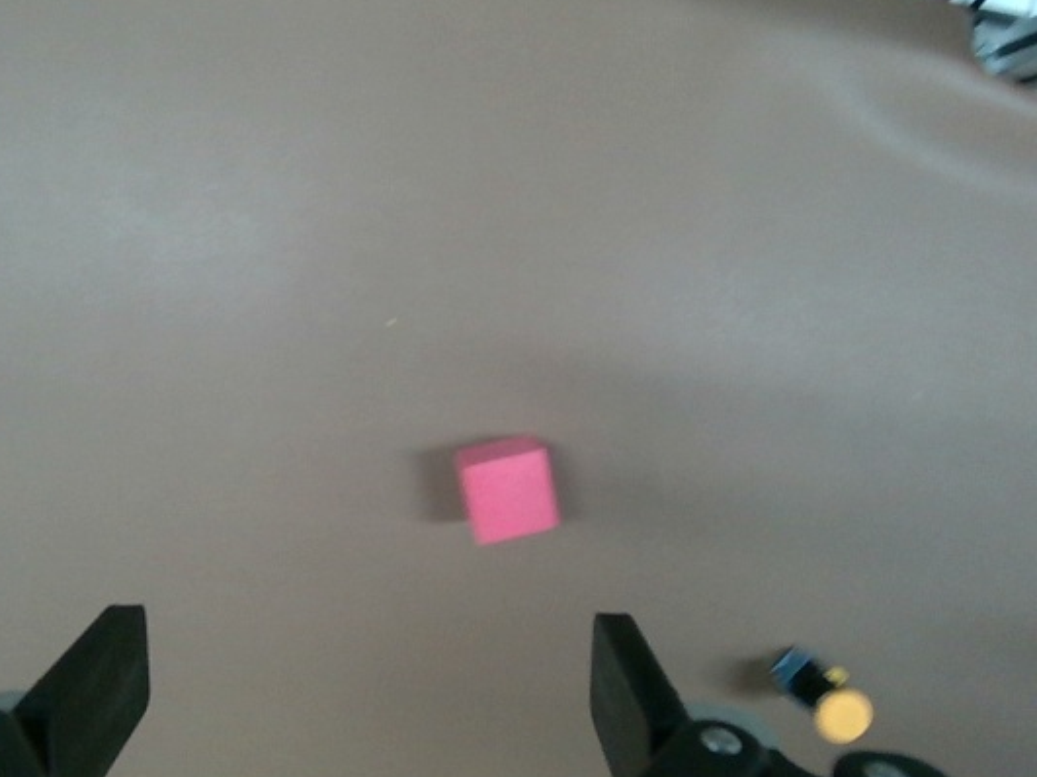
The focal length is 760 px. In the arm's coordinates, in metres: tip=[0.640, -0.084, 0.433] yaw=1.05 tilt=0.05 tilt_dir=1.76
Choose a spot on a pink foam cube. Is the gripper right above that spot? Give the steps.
Pink foam cube: pixel (504, 477)
Where the gripper would land: (387, 416)
Error right in the image: about 0.085 m
Error up in the image: about -0.039 m
Image right, in the arm's axes = (cos(yaw), sin(yaw)) = (cos(1.05), sin(1.05)) = (0.498, 0.867)
Image up, in the arm's axes = (-sin(yaw), cos(yaw)) = (-0.867, 0.498)
Move = error right * image right + error up * image up = 0.085 * (0.498, 0.867) + (-0.039) * (-0.867, 0.498) = (0.076, 0.054) m
Goal = tip + move = (0.640, -0.084) + (0.076, 0.054) = (0.716, -0.030) m
Length of the move = sqrt(0.076^2 + 0.054^2) = 0.093 m
Lined up (within 0.02 m)? 0.093 >= 0.02, so no
